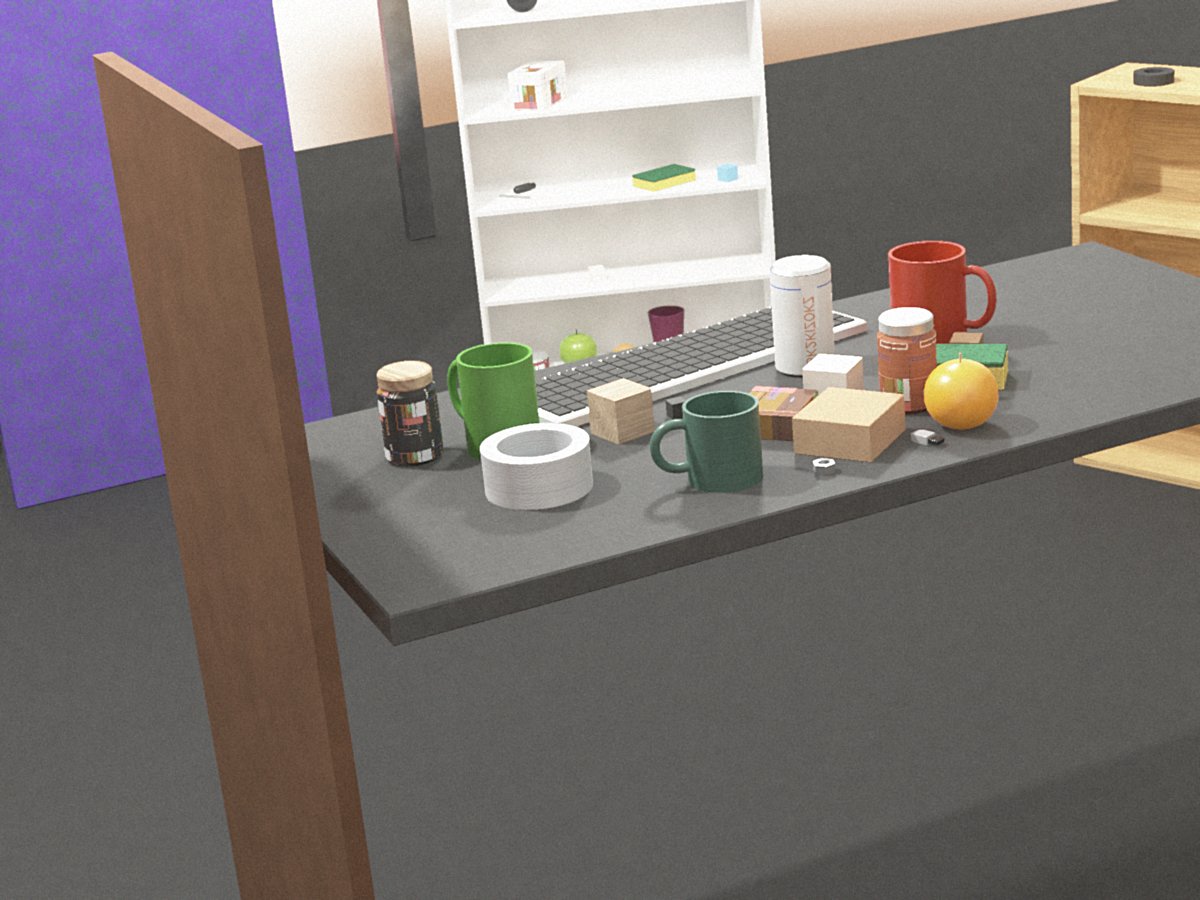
Between the point at (1005, 195) and the keyboard seen at (673, 364), the lens is nearest to the keyboard seen at (673, 364).
The block seen at (675, 407) lies at a distance from the jar seen at (906, 355) of about 0.25 m.
In this image, the depth of the point at (990, 490) is roughly 3.66 m.
